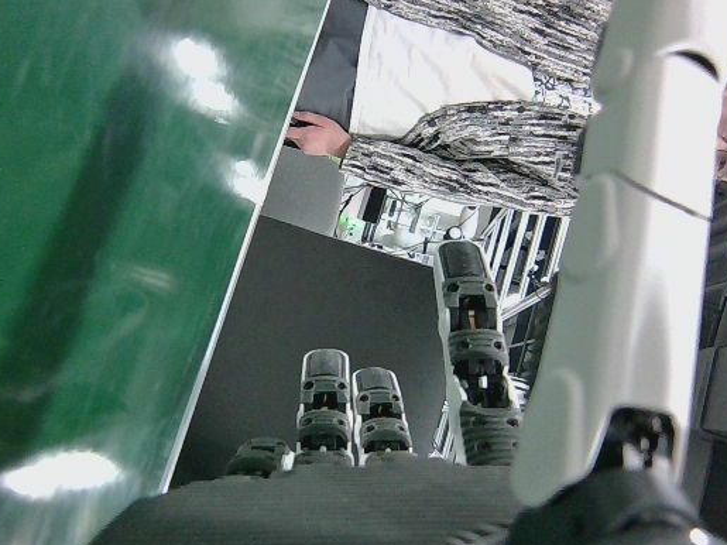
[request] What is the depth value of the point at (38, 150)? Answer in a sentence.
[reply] I'd estimate 0.103 m.
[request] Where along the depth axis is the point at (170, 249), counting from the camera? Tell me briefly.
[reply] Roughly 0.177 m from the viewpoint.
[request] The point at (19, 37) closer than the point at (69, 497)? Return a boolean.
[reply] True
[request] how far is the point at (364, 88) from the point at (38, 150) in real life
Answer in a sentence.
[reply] The distance is about 1.250 m.
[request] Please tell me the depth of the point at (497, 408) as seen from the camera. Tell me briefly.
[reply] Approximately 0.180 m.
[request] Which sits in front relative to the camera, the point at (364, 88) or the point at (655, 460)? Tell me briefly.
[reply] Looks like the point at (655, 460).
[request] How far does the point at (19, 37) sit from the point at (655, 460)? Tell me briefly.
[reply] About 0.101 m.
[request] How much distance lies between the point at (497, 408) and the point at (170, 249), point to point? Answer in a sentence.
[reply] They're about 0.100 m apart.
